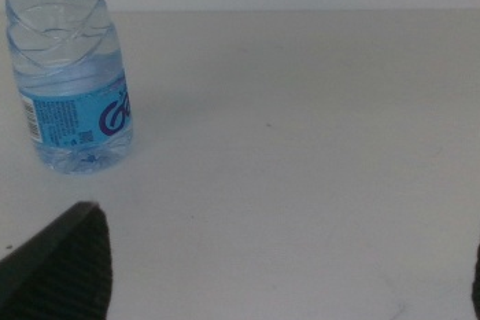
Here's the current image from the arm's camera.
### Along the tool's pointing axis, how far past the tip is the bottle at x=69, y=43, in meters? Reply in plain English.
In the pointing direction, the distance still to close between the jaws and the bottle at x=69, y=43 is 0.247 m.

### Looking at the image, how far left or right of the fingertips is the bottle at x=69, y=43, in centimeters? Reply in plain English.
The left/right gap between the gripper fingers and the bottle at x=69, y=43 measures 12.1 cm left.

